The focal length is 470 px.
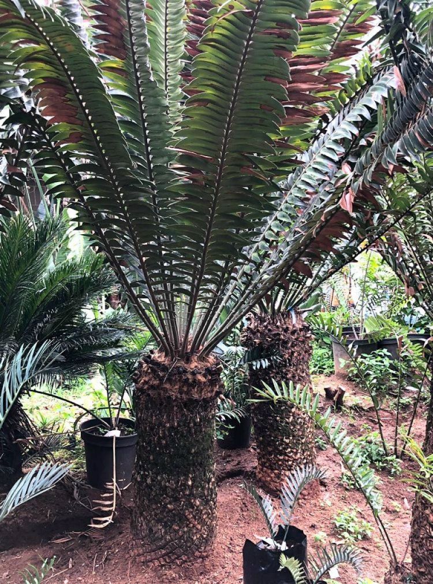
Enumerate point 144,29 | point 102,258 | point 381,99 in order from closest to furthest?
point 144,29, point 381,99, point 102,258

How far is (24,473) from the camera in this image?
118 inches

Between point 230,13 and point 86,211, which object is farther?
point 86,211

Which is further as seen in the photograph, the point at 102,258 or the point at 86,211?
the point at 102,258

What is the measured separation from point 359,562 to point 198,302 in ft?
4.67

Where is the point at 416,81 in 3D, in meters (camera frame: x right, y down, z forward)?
(0.67, -0.71, 1.57)

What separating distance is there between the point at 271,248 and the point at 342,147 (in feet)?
2.36

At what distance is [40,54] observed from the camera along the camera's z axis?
1.46 m

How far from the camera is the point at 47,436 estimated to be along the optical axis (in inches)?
111

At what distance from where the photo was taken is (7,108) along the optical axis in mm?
2338

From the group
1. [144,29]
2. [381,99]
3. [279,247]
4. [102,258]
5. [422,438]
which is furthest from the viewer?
[422,438]

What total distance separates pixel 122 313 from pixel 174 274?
968mm

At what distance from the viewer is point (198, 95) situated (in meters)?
1.53

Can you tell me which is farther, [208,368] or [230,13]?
[208,368]

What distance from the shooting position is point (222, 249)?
1910 mm

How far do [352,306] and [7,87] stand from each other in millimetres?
5962

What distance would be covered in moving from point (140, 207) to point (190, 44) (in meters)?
0.80

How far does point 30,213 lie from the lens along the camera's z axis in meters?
3.00

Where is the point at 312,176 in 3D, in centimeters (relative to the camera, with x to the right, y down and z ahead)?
(43, -51, 209)

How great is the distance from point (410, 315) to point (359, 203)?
12.8ft

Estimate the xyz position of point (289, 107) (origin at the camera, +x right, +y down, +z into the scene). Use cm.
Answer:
(29, -73, 186)

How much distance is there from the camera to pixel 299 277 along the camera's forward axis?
3.03 metres

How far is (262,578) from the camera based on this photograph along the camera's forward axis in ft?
5.92
